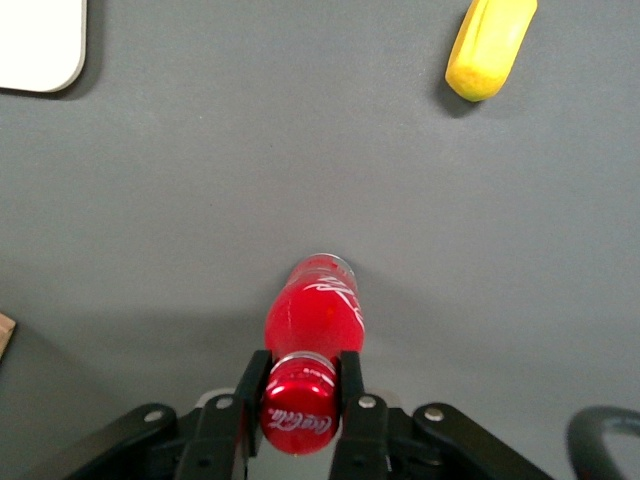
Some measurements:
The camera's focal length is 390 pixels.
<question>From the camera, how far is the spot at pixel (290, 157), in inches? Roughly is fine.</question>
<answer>12 in</answer>
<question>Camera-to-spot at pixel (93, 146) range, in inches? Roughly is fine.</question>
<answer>12 in</answer>
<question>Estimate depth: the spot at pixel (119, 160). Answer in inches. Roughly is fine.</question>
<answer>12 in</answer>
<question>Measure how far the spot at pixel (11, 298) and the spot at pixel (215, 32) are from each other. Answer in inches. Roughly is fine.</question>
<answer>11 in</answer>
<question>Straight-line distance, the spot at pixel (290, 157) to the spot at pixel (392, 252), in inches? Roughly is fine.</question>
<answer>4 in</answer>
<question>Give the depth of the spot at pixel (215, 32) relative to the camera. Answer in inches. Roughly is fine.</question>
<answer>12 in</answer>
